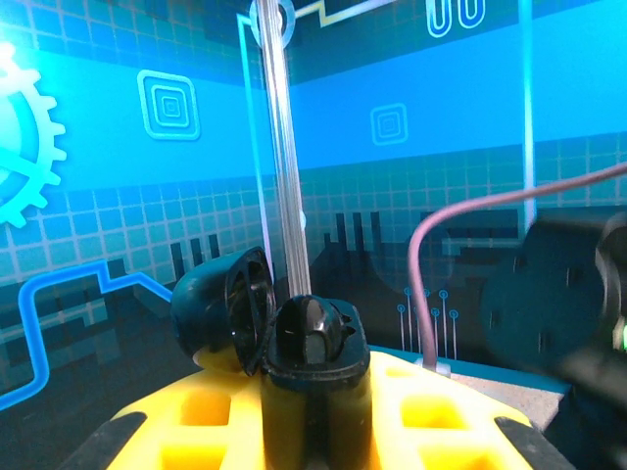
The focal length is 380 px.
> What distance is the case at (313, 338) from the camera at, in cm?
Around 6.5cm.
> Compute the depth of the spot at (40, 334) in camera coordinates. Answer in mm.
Around 505mm.
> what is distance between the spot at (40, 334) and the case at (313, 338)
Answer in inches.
Around 23.0in.
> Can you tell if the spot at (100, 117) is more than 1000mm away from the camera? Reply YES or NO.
NO.
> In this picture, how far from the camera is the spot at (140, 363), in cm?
Around 61.9cm.
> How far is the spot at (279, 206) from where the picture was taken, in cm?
Around 90.6cm.
